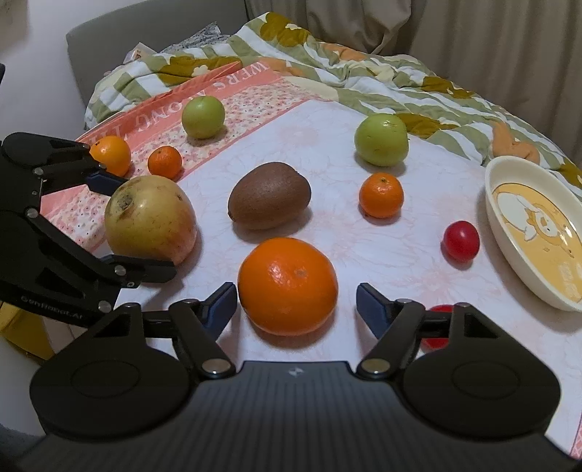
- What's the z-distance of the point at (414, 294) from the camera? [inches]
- Roughly 6.8 in
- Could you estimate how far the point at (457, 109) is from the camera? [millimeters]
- Roughly 769 mm
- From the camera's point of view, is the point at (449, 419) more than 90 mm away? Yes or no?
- No
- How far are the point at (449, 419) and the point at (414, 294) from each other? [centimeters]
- Roughly 15.0 cm
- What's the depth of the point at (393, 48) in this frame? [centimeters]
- Roughly 108.9 cm
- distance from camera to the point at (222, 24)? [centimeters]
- Roughly 123.4 cm
